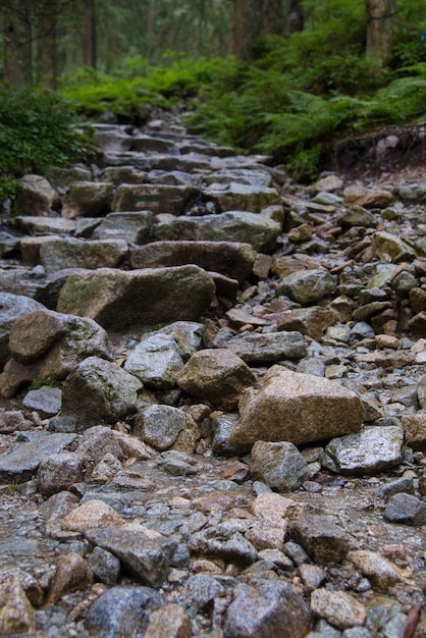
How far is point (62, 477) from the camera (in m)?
2.439
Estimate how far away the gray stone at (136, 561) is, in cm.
176.5
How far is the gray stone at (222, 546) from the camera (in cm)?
190.1
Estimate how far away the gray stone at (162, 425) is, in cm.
306.8
